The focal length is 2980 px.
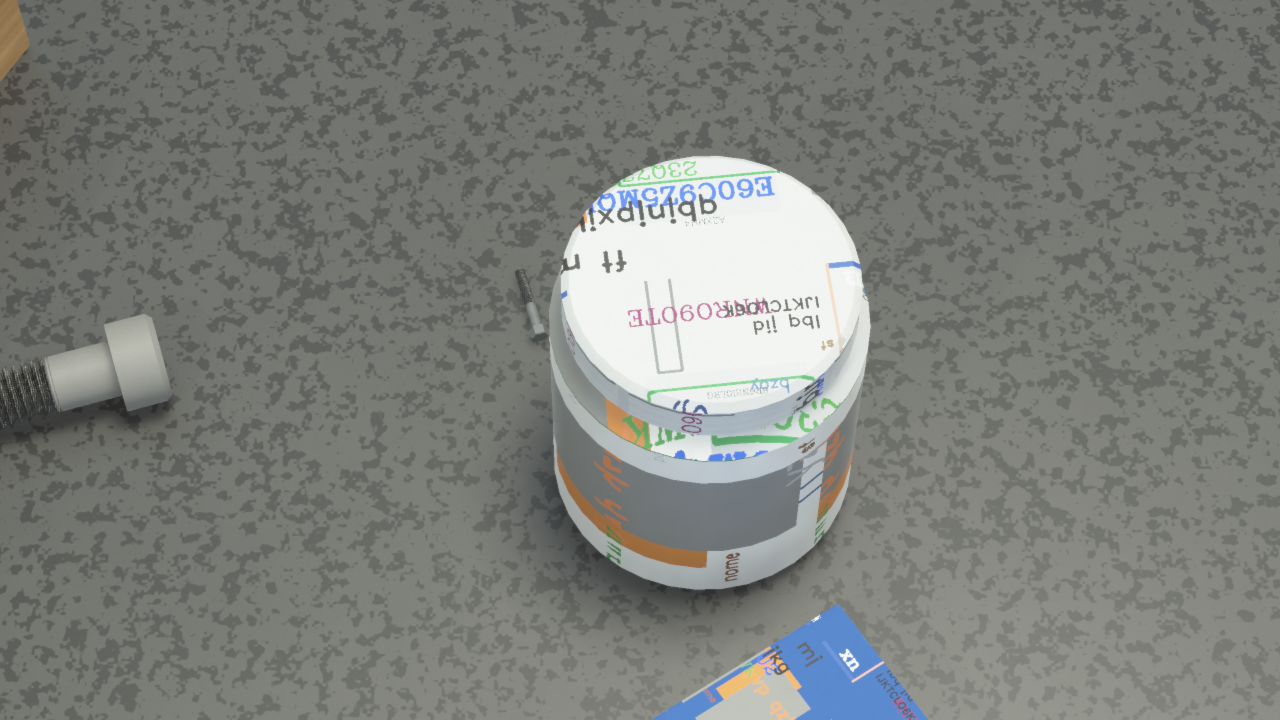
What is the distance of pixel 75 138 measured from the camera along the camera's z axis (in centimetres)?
87.3

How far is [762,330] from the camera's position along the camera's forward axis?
0.727 meters

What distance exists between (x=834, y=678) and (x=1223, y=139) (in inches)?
8.81

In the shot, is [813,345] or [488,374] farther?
[488,374]

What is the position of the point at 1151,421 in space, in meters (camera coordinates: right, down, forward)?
(0.142, 0.017, 0.828)

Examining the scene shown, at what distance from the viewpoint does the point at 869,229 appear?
859mm

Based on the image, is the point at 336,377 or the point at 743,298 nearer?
the point at 743,298

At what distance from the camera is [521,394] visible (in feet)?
2.728

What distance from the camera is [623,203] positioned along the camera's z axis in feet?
2.445

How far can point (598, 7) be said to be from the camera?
89.8cm

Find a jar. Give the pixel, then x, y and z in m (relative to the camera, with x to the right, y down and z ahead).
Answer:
(706, 371), at (0.016, 0.003, 0.721)

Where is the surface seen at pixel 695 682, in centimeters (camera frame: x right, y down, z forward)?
(1.5, 8.5, 78.8)

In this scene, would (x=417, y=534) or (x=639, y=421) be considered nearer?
(x=639, y=421)

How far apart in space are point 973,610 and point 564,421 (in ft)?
0.412

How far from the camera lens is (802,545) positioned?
79.4cm

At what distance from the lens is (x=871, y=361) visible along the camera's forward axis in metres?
0.837

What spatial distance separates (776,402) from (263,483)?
0.169m

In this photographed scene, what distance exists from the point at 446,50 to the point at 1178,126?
8.59 inches
